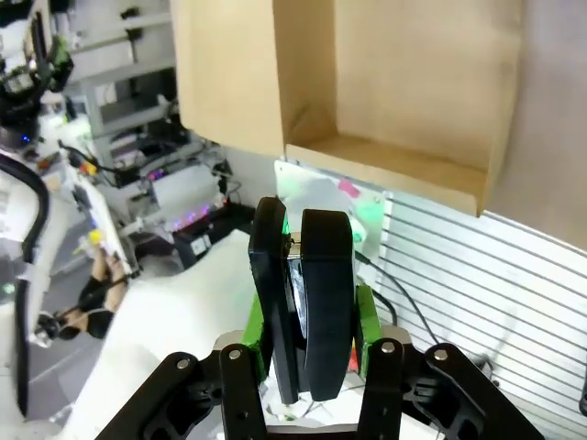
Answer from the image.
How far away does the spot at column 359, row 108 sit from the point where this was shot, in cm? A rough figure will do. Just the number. 32
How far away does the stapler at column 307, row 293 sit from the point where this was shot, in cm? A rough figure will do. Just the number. 12
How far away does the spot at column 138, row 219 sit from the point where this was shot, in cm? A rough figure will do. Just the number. 190
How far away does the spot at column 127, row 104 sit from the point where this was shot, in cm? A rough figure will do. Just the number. 198
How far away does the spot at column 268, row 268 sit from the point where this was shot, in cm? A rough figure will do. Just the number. 11
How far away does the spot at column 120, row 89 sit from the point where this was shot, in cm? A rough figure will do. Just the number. 224
